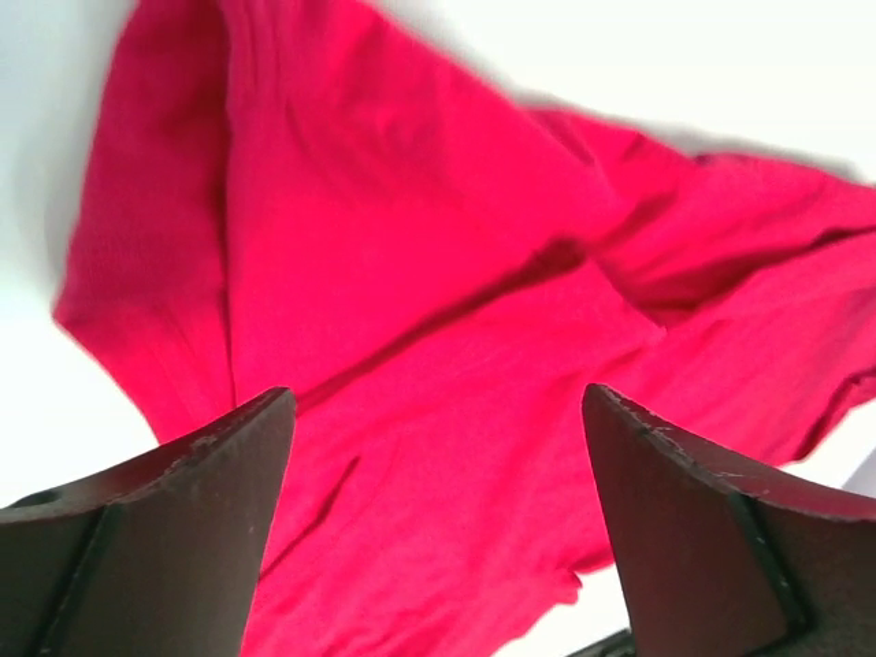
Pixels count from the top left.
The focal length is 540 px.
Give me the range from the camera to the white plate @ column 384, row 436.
This image doesn't seem to have a white plate in it.
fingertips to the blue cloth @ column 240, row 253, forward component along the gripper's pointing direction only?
I don't see a blue cloth.
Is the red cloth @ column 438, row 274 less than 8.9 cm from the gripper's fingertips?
Yep
